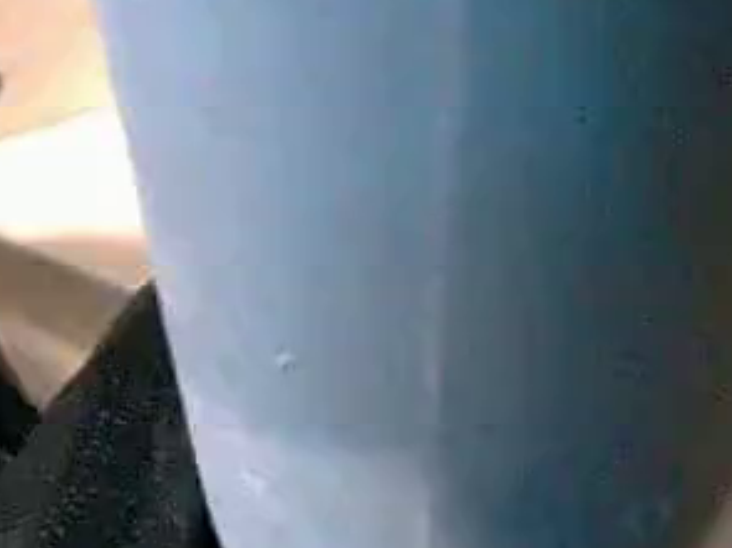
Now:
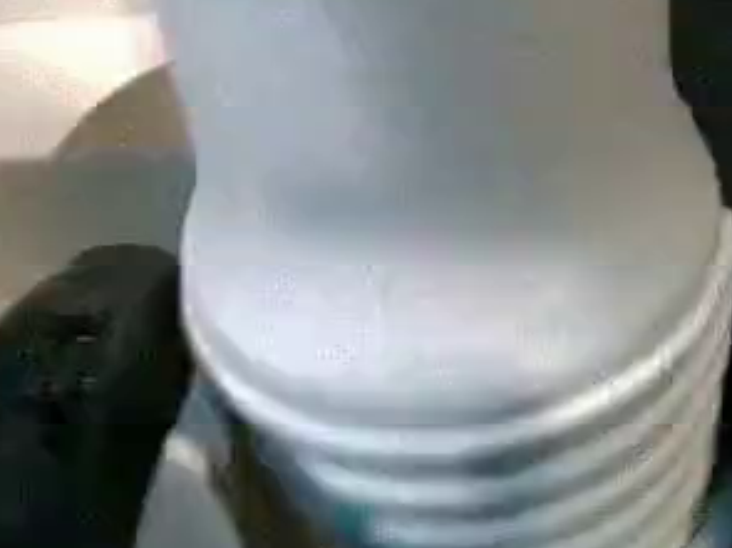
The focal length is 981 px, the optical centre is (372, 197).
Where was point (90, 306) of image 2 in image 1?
on the gripper
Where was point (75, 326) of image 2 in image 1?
on the gripper
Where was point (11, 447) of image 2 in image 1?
on the gripper
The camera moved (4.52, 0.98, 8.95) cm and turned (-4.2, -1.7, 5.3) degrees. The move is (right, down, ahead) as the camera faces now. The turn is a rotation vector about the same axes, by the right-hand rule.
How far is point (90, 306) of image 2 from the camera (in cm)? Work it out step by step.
Match in image 1: it moves with the camera, so can't triangulate
Estimated depth ≈ 8.3 cm
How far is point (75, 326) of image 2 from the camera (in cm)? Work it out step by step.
Match in image 1: it moves with the camera, so can't triangulate
Estimated depth ≈ 8.0 cm
